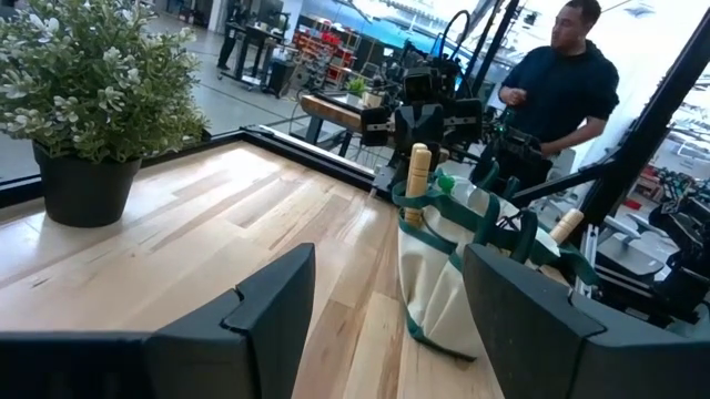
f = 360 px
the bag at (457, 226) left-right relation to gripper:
Right.
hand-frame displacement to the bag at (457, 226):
89 mm right, 89 mm down and 231 mm forward.
